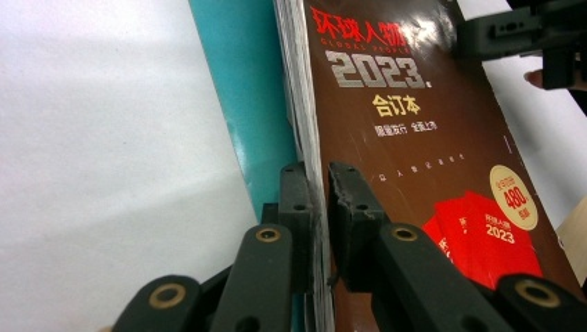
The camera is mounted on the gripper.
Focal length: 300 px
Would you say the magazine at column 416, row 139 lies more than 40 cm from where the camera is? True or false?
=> False.
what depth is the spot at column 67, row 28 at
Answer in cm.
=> 9.9 cm.
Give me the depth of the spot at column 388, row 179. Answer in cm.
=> 13.5 cm.
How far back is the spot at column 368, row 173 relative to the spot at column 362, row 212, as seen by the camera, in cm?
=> 5.6 cm.
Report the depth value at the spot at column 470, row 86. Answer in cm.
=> 21.8 cm.
